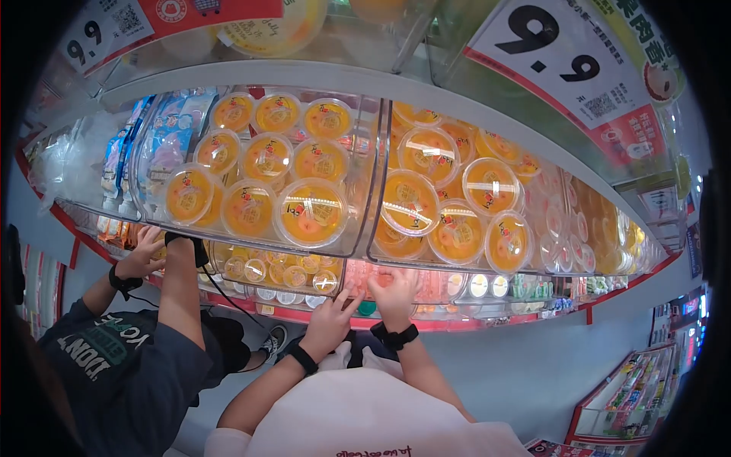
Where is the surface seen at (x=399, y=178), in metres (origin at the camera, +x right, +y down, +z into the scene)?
(0.038, -0.052, 0.235)

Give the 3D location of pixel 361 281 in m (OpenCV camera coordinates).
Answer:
(-0.004, 0.104, 0.449)

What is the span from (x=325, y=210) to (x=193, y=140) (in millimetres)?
255

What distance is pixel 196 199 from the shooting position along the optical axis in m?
0.209

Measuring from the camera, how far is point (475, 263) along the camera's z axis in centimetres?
23.3

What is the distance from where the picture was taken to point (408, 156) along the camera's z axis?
24.9 cm

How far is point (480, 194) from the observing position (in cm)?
24.3

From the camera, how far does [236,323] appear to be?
775 mm

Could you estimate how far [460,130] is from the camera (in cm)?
27.5

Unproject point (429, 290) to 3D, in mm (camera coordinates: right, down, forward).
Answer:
(145, 137, 483)

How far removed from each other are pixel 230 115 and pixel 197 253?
0.792 ft

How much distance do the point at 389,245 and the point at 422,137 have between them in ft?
0.420

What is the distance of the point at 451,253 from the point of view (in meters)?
0.235

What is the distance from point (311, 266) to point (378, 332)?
0.600ft

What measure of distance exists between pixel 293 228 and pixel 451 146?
198mm

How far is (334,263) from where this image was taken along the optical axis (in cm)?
46.8

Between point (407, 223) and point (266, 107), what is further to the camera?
point (266, 107)

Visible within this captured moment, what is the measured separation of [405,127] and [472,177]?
0.097 meters

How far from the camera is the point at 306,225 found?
225mm
